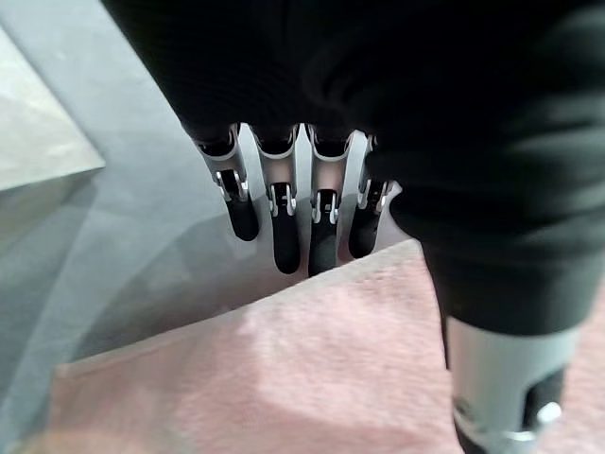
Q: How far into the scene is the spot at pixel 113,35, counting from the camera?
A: 0.169 m
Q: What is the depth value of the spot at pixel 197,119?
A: 0.090 m
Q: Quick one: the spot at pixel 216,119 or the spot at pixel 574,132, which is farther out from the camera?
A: the spot at pixel 216,119
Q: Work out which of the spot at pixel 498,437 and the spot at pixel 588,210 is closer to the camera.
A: the spot at pixel 588,210
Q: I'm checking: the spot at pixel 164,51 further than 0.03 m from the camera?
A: yep
